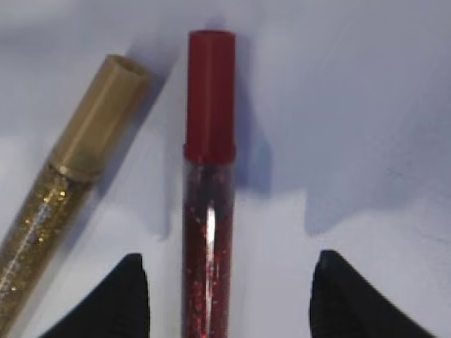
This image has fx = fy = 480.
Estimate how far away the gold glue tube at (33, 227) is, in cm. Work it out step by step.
Actual size ≈ 1.3 cm
Edges: (15, 217), (59, 241)
Apparent size = √((59 − 15)² + (241 − 217)²) = 50 px
Depth = focal length × actual size ÷ apparent size = 480 × 1.3 ÷ 50 = 12.5 cm
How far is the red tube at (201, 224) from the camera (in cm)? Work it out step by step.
Actual size ≈ 1.3 cm
Edges: (183, 224), (231, 224)
Apparent size = 231 − 183 = 48 px
Depth = focal length × actual size ÷ apparent size = 480 × 1.3 ÷ 48 = 13.0 cm
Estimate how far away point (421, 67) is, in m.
0.124
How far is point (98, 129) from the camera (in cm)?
12.0
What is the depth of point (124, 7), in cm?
12.1
